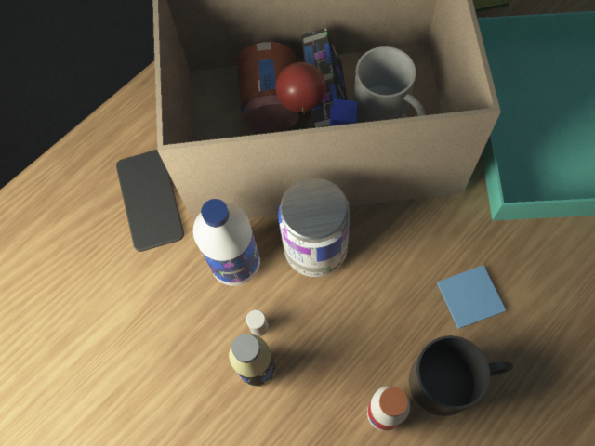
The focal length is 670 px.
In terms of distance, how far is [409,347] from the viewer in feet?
2.827

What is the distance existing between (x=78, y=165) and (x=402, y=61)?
1.610 feet

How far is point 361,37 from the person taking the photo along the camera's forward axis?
0.997m

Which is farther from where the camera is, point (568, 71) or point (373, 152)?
point (568, 71)

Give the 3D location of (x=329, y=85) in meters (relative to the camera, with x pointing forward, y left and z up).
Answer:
(0.901, -0.043, 0.185)

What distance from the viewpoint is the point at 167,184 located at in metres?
0.953

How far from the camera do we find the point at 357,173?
840 millimetres

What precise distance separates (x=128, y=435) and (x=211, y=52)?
1.803ft

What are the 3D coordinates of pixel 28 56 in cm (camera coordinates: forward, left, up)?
(199.8, 80.7, 50.0)

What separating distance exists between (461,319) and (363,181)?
22.0 cm

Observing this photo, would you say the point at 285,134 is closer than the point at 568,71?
Yes

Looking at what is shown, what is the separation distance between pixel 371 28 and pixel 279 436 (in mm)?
586

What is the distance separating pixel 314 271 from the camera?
873mm

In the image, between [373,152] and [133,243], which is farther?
[133,243]

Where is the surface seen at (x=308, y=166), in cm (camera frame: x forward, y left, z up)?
(80.9, -1.3, 6.8)

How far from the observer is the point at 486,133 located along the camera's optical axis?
0.777m

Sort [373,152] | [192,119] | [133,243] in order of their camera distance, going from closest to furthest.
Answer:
1. [373,152]
2. [133,243]
3. [192,119]

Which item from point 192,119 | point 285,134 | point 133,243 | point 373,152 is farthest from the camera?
point 192,119

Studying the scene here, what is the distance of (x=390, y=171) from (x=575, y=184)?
285 millimetres

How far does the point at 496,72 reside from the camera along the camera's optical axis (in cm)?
100.5

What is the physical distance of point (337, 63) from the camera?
0.962 m

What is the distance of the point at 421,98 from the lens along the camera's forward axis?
994 mm

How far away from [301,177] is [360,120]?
0.187 metres
